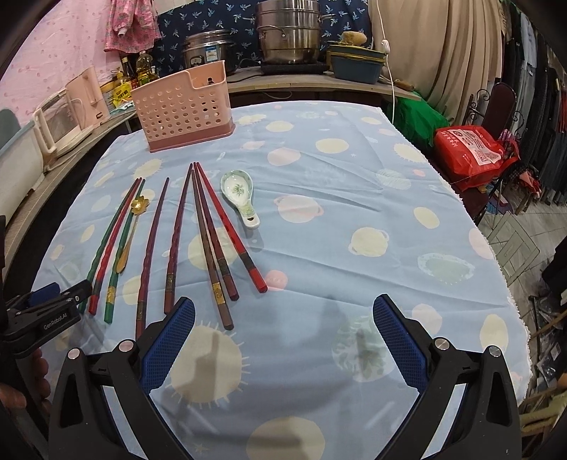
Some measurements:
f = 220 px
1. Tell me the distance between the camera and point <155, 333>. Report lengths in centimetres. A rough figure will do. Just the number.
7
2. What's the additional depth of point <393, 93> compared with point <273, 177>? Report lengths in centimetres. A rough figure will do. Just the number.
32
3. Is point <279, 135> nearer to the point the photo was taken from than point <385, 260>?
No.
4. what depth is point <251, 268> at
Report lengths in centimetres. A rough figure will do. Just the number.
18
5. Tell me the distance from the viewpoint to point <309, 190>. Report lengths in centimetres. A rough figure will do. Just the number.
24
6. How distant is point <393, 93> from point <273, 177>? Report lengths in centimetres. A rough figure will do. Just the number.
68
